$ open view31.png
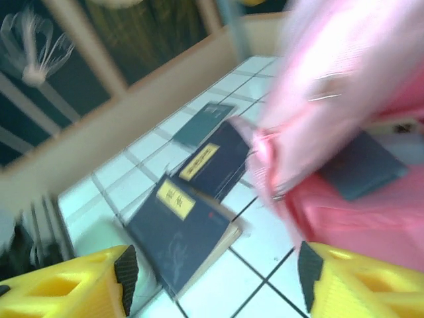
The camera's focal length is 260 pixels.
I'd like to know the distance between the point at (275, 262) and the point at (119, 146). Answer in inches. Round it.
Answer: 21 inches.
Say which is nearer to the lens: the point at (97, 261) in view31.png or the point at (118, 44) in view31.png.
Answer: The point at (97, 261) in view31.png.
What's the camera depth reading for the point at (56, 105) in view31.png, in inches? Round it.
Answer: 24 inches.
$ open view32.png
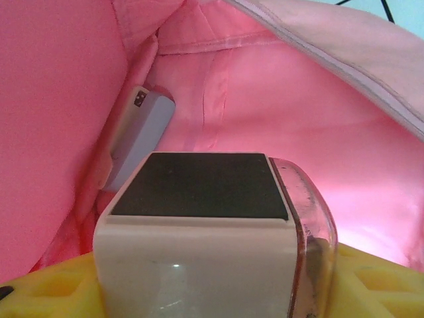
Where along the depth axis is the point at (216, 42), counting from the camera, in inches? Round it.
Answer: 11 inches.
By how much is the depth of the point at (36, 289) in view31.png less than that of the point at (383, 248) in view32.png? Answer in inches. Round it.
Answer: 7 inches.
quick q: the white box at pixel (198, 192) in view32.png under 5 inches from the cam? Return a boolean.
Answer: True
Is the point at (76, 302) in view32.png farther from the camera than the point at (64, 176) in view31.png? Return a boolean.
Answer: False
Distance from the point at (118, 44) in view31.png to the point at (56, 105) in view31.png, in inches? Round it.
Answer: 8 inches.
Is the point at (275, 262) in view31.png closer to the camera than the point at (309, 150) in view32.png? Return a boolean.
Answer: False
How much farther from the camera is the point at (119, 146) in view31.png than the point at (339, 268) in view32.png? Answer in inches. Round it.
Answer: 25 inches.
